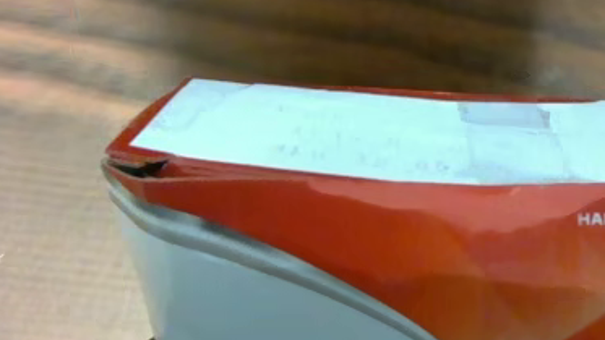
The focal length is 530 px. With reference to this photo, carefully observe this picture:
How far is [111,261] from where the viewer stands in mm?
147

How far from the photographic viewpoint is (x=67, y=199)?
0.14 meters

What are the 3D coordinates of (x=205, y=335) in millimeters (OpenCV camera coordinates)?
(-11, 19, 64)

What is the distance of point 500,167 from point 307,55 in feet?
0.20

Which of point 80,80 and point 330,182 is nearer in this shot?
point 330,182

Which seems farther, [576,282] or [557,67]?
[557,67]

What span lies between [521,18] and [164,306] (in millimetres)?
85

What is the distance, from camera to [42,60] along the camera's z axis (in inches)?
4.73

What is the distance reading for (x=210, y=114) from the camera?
7.5 centimetres

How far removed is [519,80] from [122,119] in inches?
3.50

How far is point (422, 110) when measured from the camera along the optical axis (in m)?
0.07

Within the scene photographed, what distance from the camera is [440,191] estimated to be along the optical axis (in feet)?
0.20

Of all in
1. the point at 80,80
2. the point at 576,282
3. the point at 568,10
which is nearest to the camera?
the point at 576,282

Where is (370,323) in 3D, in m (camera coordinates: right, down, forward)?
(0.008, 0.018, 0.062)

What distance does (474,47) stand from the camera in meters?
0.11

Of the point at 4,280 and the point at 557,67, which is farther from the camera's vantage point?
the point at 4,280

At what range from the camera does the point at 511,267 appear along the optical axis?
0.06 m

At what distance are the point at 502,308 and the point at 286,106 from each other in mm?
40

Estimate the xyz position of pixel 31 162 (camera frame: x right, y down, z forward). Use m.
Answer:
(-0.062, -0.002, 0.134)

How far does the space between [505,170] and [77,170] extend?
0.10 m

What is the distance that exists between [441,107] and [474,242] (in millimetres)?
24

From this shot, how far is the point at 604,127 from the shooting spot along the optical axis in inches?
2.70

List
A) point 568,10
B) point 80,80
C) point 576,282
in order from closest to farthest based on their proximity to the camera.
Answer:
point 576,282 < point 568,10 < point 80,80
